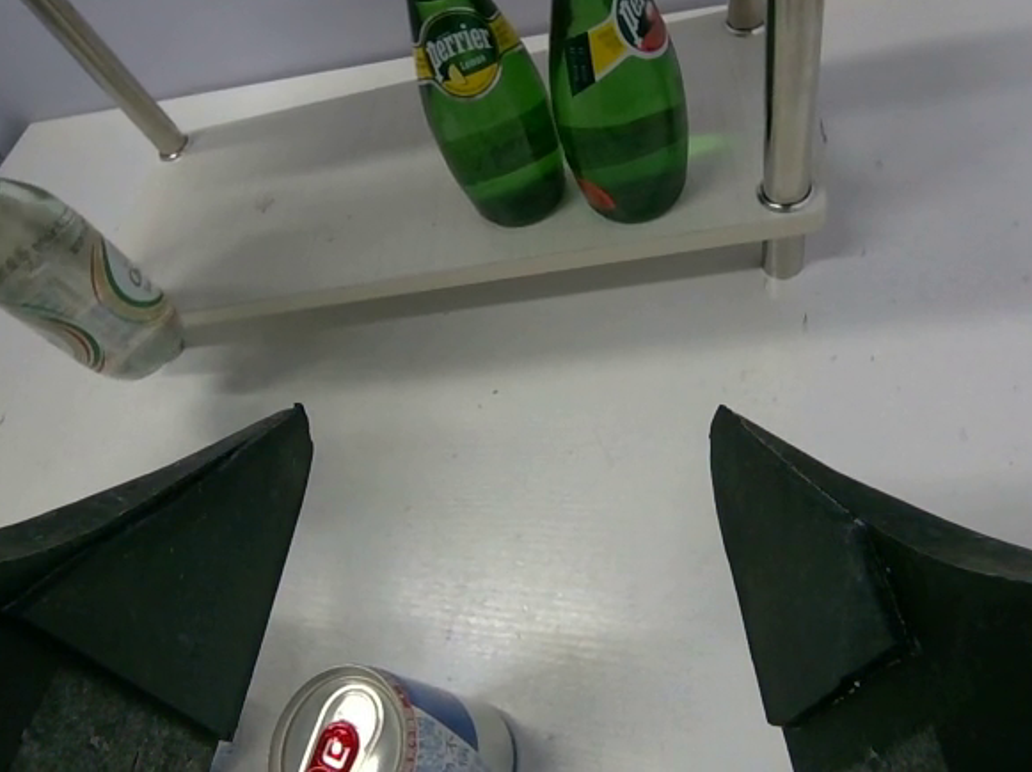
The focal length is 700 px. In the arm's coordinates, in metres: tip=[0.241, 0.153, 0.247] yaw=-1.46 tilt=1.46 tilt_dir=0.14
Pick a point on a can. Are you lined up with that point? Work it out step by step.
Can: at (357, 719)
Spot straight below the gripper: (665, 635)
Offset right in the image: about -0.089 m
Offset up in the image: about -0.045 m
Image right, in the arm's axes = (cos(yaw), sin(yaw)) = (cos(-1.46), sin(-1.46)) = (0.111, -0.994)
Image up, in the arm's axes = (-sin(yaw), cos(yaw)) = (0.994, 0.111)
Move = offset right * image right + offset up * image up = -0.089 * (0.111, -0.994) + (-0.045) * (0.994, 0.111) = (-0.055, 0.083) m
Target = tip + move = (0.241, 0.153) + (-0.055, 0.083) = (0.186, 0.236) m
Length of the move = sqrt((-0.055)^2 + 0.083^2) = 0.100 m
Lined up (within 0.02 m)? 0.100 >= 0.02, so no
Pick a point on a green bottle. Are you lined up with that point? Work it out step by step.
Green bottle: at (617, 78)
Spot straight below the gripper: (665, 635)
Offset right in the image: about 0.022 m, ignoring height (the point only appears left of the landing spot because of the viewpoint)
Offset up in the image: about 0.214 m
Image right, in the arm's axes = (cos(yaw), sin(yaw)) = (cos(-1.46), sin(-1.46)) = (0.111, -0.994)
Image up, in the arm's axes = (-sin(yaw), cos(yaw)) = (0.994, 0.111)
Move = offset right * image right + offset up * image up = 0.022 * (0.111, -0.994) + 0.214 * (0.994, 0.111) = (0.215, 0.002) m
Target = tip + move = (0.241, 0.153) + (0.215, 0.002) = (0.456, 0.155) m
Length of the move = sqrt(0.215^2 + 0.002^2) = 0.215 m
Lined up (within 0.02 m)? 0.215 >= 0.02, so no
